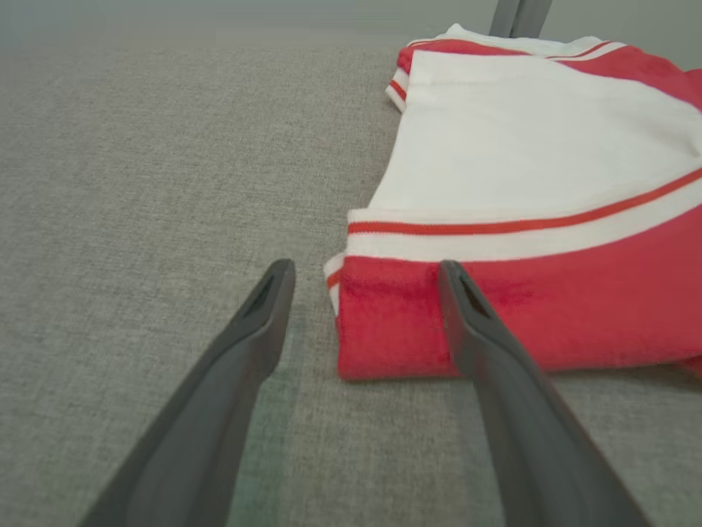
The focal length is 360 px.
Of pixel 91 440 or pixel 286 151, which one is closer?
pixel 91 440

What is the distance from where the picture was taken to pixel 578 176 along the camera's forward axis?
138 millimetres

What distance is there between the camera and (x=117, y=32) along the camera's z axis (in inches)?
10.66

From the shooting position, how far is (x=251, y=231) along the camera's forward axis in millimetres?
136

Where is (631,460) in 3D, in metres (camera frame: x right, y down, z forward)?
(0.076, 0.054, 0.092)

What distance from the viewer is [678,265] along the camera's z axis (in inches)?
4.60

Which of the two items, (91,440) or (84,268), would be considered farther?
(84,268)

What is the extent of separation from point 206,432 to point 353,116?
6.49 inches

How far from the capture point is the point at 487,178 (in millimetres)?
137

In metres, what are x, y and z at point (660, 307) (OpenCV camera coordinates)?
(0.099, 0.014, 0.108)

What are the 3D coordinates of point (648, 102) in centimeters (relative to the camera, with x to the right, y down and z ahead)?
(14.3, -7.7, 15.8)

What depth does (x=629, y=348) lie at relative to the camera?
101mm

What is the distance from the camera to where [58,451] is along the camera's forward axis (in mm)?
94

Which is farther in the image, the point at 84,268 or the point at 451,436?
the point at 84,268

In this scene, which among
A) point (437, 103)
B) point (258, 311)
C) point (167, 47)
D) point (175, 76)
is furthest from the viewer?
point (167, 47)

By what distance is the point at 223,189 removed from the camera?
0.150 meters

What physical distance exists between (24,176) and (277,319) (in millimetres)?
158

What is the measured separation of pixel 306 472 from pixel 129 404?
0.176 ft

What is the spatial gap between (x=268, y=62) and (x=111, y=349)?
19.9 cm

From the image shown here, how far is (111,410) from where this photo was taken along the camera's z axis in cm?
10.0

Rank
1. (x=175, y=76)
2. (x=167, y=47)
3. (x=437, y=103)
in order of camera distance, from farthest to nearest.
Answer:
(x=167, y=47)
(x=175, y=76)
(x=437, y=103)

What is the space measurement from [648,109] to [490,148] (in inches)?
3.30

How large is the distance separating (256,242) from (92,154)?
4.04 inches
